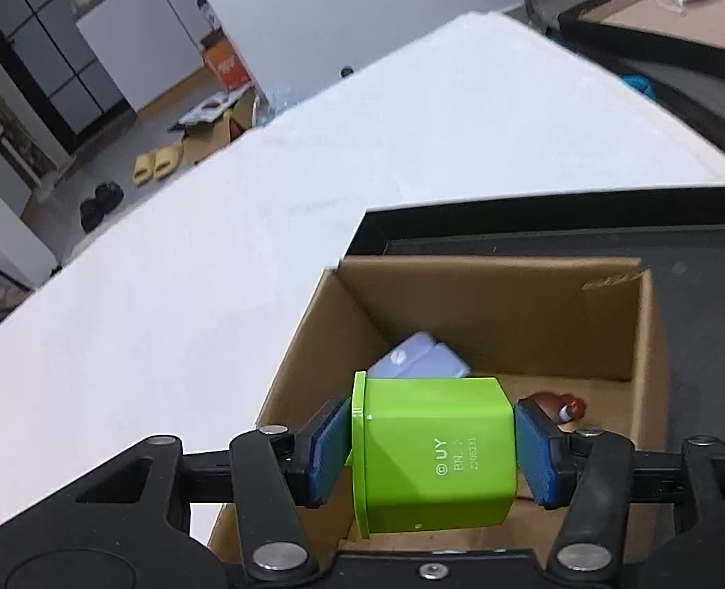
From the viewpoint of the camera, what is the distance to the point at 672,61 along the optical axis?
16.06 inches

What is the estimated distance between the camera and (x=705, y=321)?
0.24m

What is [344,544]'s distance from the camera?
0.802 feet

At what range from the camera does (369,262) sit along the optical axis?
24.5cm

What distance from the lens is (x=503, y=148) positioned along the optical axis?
41.6 centimetres

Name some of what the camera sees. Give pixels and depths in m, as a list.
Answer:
- green hexagonal container (436, 453): 0.124 m
- open box (315, 339): 0.248 m

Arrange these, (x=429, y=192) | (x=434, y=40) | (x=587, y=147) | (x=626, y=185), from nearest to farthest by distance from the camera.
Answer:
(x=626, y=185) → (x=587, y=147) → (x=429, y=192) → (x=434, y=40)

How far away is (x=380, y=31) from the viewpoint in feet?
4.80

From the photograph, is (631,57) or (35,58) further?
(35,58)

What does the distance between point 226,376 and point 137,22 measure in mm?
2510

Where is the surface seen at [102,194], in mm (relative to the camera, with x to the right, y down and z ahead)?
(-1099, -403, 1952)

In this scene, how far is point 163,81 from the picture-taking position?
7.999 ft

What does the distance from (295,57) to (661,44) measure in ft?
4.14

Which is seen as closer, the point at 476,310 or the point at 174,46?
the point at 476,310

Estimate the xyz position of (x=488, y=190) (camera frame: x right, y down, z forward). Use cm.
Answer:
(9.7, -8.2, 39.2)

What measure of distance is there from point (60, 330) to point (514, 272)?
603 millimetres

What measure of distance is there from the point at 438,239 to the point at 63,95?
3.31 metres

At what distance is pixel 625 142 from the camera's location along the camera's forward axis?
35.4 cm
